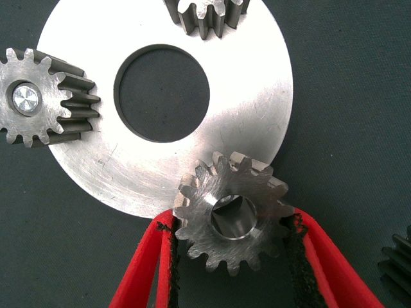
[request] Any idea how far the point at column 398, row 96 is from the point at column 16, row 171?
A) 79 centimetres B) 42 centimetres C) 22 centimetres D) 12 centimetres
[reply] C
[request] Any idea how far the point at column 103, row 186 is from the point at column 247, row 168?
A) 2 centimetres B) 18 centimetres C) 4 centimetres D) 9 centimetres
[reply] D
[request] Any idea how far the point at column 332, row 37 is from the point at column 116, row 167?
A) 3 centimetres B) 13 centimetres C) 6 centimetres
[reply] B
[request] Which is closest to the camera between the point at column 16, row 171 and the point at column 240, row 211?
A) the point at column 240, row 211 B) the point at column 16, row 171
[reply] A
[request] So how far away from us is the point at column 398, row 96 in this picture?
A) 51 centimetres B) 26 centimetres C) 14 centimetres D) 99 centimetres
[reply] C
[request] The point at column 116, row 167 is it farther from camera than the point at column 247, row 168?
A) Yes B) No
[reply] A
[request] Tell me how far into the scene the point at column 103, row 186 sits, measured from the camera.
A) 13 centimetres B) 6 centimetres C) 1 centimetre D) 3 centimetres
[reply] A
